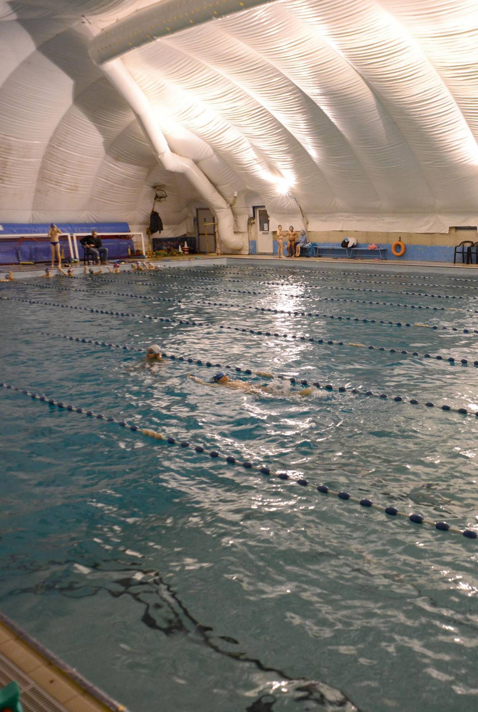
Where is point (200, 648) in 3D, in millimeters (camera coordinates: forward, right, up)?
(2654, -161, -1238)

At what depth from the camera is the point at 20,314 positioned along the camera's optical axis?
476 inches

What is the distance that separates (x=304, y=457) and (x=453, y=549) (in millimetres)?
1526

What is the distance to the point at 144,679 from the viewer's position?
2467 mm

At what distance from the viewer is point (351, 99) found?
53.9 ft

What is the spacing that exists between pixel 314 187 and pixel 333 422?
1790 centimetres

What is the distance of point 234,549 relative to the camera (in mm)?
3451

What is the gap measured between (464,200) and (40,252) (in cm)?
1523

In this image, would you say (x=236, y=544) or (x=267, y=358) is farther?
(x=267, y=358)

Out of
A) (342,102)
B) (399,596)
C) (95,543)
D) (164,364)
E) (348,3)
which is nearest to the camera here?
(399,596)

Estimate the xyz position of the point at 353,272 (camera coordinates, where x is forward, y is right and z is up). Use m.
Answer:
(19.55, 3.59, 2.61)

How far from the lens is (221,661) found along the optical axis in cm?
256

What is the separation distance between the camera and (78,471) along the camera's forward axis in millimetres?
4613

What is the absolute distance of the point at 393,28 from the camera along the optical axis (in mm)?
13602

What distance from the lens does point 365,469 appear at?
4.47 m

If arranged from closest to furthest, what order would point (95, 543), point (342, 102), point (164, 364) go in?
1. point (95, 543)
2. point (164, 364)
3. point (342, 102)

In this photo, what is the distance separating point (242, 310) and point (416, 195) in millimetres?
9910

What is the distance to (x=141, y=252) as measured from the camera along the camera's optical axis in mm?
27125

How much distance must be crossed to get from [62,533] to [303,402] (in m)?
3.01

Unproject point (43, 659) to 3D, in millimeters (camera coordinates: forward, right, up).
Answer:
(2203, -688, -1068)

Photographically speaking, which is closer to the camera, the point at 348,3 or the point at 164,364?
the point at 164,364

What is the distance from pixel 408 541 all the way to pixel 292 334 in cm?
616

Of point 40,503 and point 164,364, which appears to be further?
point 164,364
